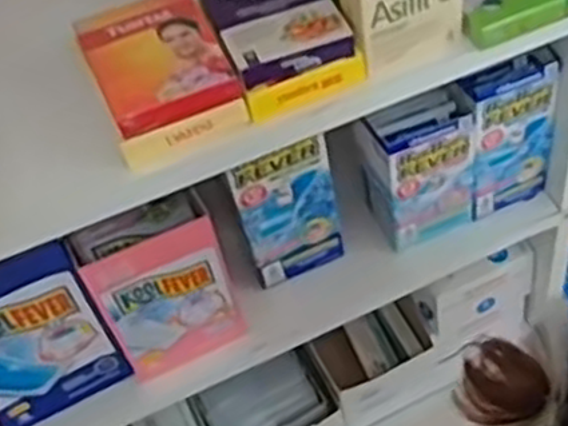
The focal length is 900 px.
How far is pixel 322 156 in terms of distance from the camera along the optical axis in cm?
65.5

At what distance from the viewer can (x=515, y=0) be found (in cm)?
57.8

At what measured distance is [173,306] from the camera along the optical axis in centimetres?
66.0

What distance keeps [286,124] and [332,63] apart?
0.05 metres

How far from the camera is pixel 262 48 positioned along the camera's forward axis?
1.760 feet

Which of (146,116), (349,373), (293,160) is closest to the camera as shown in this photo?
(146,116)

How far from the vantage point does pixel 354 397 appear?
857 millimetres

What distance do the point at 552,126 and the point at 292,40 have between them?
267 mm

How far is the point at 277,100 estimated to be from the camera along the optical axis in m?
0.55

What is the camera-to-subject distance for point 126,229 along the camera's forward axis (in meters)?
0.67

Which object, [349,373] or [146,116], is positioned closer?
[146,116]

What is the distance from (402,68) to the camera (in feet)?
1.88

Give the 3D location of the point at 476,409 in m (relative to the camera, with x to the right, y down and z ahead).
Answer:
(0.100, 0.103, 0.455)

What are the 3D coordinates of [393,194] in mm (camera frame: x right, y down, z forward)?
(85, -15, 687)

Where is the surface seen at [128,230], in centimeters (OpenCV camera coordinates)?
(-10.7, 1.3, 66.7)

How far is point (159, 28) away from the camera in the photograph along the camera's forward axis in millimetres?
555

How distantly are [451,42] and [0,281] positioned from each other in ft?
1.03

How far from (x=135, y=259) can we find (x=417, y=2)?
9.74 inches

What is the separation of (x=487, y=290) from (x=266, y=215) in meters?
0.28

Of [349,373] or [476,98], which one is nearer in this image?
[476,98]

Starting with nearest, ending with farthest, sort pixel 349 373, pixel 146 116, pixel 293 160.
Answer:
pixel 146 116 → pixel 293 160 → pixel 349 373

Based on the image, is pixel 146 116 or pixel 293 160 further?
pixel 293 160

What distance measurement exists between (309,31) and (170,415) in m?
0.44
